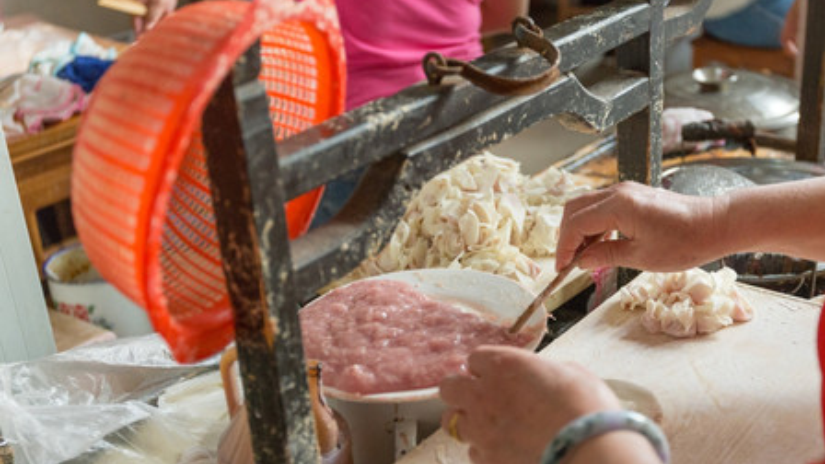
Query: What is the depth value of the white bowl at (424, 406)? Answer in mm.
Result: 1240 millimetres
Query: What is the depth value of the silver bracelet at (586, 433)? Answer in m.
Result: 0.985 metres
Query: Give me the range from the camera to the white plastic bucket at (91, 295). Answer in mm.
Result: 2117 millimetres
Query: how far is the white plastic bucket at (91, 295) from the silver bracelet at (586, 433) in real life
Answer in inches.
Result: 51.0 inches
